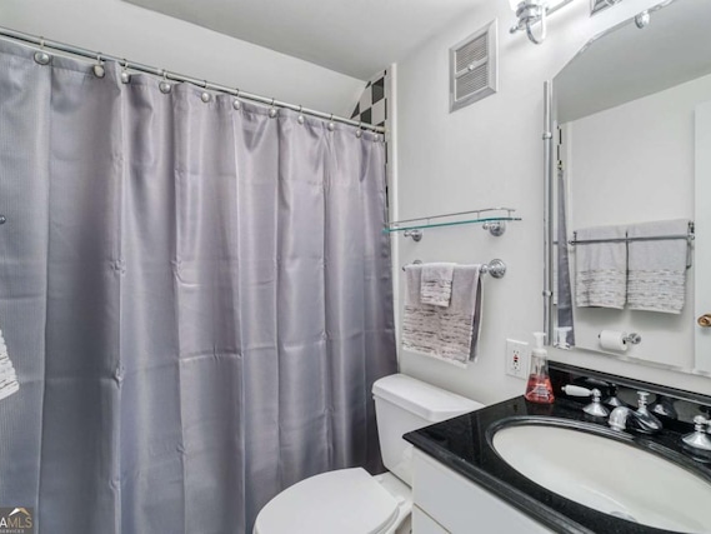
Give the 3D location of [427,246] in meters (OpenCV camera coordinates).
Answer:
(0.32, -0.09, 1.55)

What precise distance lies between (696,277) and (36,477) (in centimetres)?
189

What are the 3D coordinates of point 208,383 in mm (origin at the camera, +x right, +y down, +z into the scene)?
(-564, 445, 1318)

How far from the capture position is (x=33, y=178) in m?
1.06

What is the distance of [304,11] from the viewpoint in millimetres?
1353

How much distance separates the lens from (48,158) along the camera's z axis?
109 centimetres

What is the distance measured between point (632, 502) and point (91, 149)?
179cm

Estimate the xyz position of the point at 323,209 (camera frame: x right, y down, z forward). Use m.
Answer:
(-0.15, -0.26, 1.58)

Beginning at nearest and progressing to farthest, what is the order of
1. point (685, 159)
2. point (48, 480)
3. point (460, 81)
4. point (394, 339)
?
point (685, 159)
point (48, 480)
point (460, 81)
point (394, 339)

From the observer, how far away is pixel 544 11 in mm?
1057

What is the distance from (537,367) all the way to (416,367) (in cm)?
63

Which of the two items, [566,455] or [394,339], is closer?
[566,455]

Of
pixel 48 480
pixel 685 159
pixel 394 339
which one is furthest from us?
pixel 394 339

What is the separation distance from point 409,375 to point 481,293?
0.59 m

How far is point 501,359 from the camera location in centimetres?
123

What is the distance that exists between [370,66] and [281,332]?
138cm

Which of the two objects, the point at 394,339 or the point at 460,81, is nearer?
the point at 460,81

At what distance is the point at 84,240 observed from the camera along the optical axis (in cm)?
115

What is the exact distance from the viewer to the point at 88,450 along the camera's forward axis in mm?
1122

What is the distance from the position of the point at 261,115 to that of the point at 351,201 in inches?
21.3

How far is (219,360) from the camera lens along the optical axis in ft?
4.37

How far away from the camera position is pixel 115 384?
112cm

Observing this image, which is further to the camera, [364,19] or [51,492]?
[364,19]
